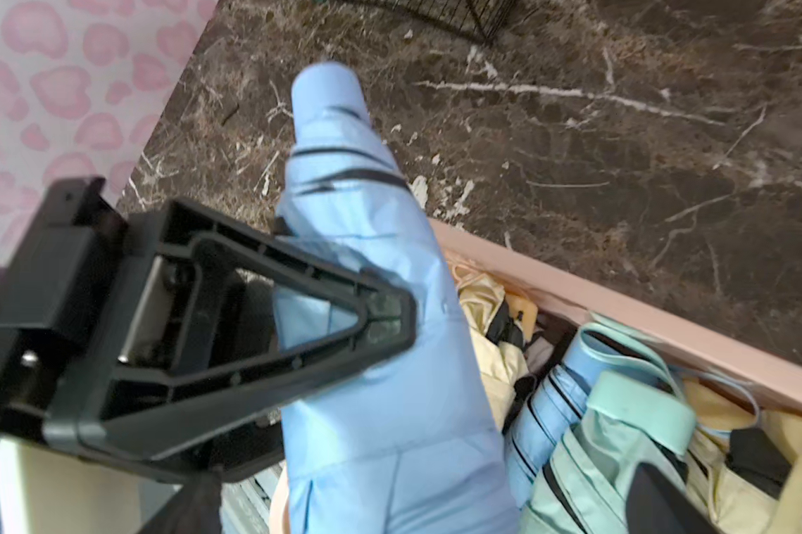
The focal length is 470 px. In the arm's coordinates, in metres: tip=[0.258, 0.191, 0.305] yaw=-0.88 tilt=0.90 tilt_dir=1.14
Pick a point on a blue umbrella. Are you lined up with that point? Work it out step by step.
Blue umbrella: at (396, 471)
Spot straight below the gripper: (482, 481)
Error right in the picture ≈ -0.019 m
Error up in the picture ≈ 0.002 m
Picture right, in the arm's axes = (cos(yaw), sin(yaw)) = (cos(-0.88), sin(-0.88)) = (0.637, -0.771)
Picture up, in the arm's axes = (-sin(yaw), cos(yaw)) = (0.771, 0.637)
Move = error right × picture right + error up × picture up = -0.019 × (0.637, -0.771) + 0.002 × (0.771, 0.637) = (-0.011, 0.016) m
Target = tip + move = (0.258, 0.191) + (-0.011, 0.016) = (0.247, 0.207) m
Length of the move = √((-0.011)² + 0.016²) = 0.019 m
Lined up (within 0.02 m)? 0.019 < 0.02, so yes
